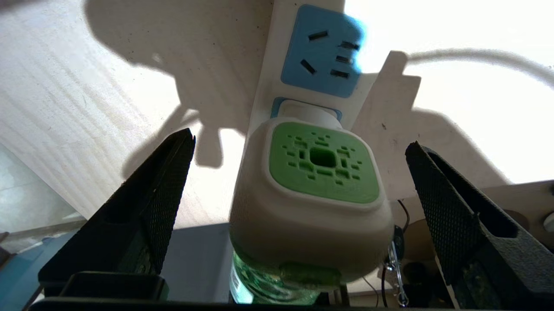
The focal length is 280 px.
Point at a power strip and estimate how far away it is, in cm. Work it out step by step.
Position in the image: (312, 74)
Edge pixels: (263, 62), (372, 84)
Size in pixels = sqrt((372 - 263)**2 + (84 - 62)**2) = 111 px
True size ~ 5.3 cm
Depth = focal length * true size / size in pixels = 280 * 5.3 / 111 = 13.4 cm
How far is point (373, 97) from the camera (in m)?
0.170
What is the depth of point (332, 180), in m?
0.082
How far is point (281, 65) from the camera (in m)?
0.128
